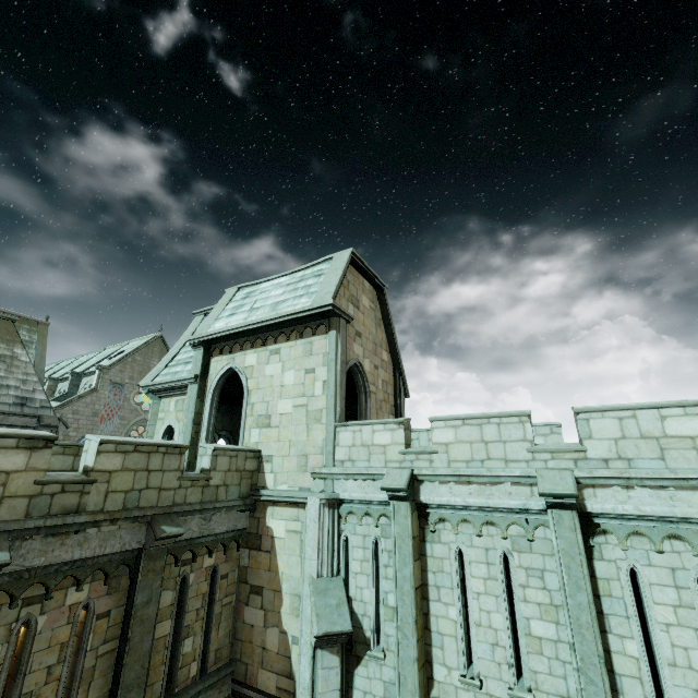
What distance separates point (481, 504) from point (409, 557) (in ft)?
6.76

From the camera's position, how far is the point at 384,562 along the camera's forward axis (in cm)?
881

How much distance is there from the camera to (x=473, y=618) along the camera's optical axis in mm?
7566

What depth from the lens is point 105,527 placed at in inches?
288

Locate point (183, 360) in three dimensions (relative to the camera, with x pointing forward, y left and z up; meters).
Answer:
(15.55, 7.36, -0.51)

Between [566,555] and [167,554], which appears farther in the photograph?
[167,554]

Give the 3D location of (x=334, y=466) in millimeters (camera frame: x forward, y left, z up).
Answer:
(10039, 424, -3372)

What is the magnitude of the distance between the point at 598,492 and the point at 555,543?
1346mm

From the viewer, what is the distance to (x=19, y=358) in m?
21.5

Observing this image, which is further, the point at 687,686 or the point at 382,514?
the point at 382,514

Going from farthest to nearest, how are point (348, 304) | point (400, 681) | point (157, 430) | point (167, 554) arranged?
point (157, 430)
point (348, 304)
point (167, 554)
point (400, 681)

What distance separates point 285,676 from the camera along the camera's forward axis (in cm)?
902

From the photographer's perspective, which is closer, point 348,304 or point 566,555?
point 566,555

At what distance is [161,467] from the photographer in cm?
855

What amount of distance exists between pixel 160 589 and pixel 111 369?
3841 centimetres

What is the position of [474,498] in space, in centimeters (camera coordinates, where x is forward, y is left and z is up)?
(802, -290, -345)

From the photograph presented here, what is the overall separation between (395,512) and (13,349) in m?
25.7

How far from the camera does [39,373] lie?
2641cm

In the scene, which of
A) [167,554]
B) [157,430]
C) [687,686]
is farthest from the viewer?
[157,430]

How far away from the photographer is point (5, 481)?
6105mm

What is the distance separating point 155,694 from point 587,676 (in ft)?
29.4

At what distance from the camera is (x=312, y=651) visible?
8.24 metres

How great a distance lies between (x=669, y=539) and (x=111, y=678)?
11.4 meters
